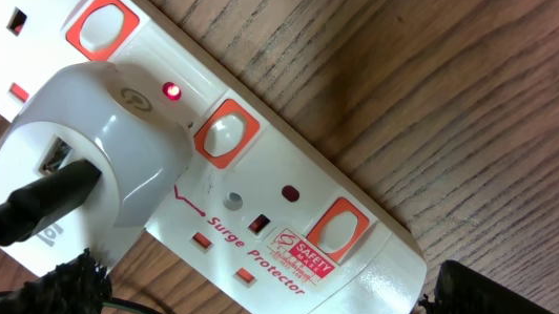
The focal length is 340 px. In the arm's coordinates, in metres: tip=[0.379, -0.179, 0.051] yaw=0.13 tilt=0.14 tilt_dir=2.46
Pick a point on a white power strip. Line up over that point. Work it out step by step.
White power strip: pixel (267, 220)
Where the gripper would land: (280, 221)
Error right in the image: about -0.005 m
Error up in the image: about 0.000 m
Image right, in the arm's axes = (cos(yaw), sin(yaw)) = (cos(0.13), sin(0.13)) = (0.992, 0.130)
Image up, in the arm's axes = (-sin(yaw), cos(yaw)) = (-0.130, 0.992)
Move = error right * image right + error up * image up = -0.005 * (0.992, 0.130) + 0.000 * (-0.130, 0.992) = (-0.005, -0.001) m
New position = tip + move = (0.379, -0.179) + (-0.005, -0.001) = (0.374, -0.180) m
Length of the move = sqrt((-0.005)^2 + (-0.001)^2) = 0.005 m
Lined up already (within 0.02 m)? 0.005 < 0.02, so yes
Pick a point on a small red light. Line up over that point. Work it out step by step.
Small red light: pixel (171, 89)
Where the gripper would land: (280, 221)
Error right in the image: about -0.038 m
Error up in the image: about 0.046 m
Image right, in the arm's axes = (cos(yaw), sin(yaw)) = (cos(0.13), sin(0.13)) = (0.992, 0.130)
Image up, in the arm's axes = (-sin(yaw), cos(yaw)) = (-0.130, 0.992)
Move = error right * image right + error up * image up = -0.038 * (0.992, 0.130) + 0.046 * (-0.130, 0.992) = (-0.044, 0.041) m
New position = tip + move = (0.379, -0.179) + (-0.044, 0.041) = (0.335, -0.138) m
Length of the move = sqrt((-0.044)^2 + 0.041^2) = 0.060 m
Lined up already (within 0.02 m)? 0.060 >= 0.02, so no
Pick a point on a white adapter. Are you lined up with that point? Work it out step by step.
White adapter: pixel (89, 120)
Where the gripper would land: (280, 221)
Error right in the image: about -0.046 m
Error up in the image: about 0.043 m
Image right, in the arm's axes = (cos(yaw), sin(yaw)) = (cos(0.13), sin(0.13)) = (0.992, 0.130)
Image up, in the arm's axes = (-sin(yaw), cos(yaw)) = (-0.130, 0.992)
Move = error right * image right + error up * image up = -0.046 * (0.992, 0.130) + 0.043 * (-0.130, 0.992) = (-0.051, 0.037) m
New position = tip + move = (0.379, -0.179) + (-0.051, 0.037) = (0.328, -0.142) m
Length of the move = sqrt((-0.051)^2 + 0.037^2) = 0.063 m
Lined up (within 0.02 m)? 0.063 >= 0.02, so no
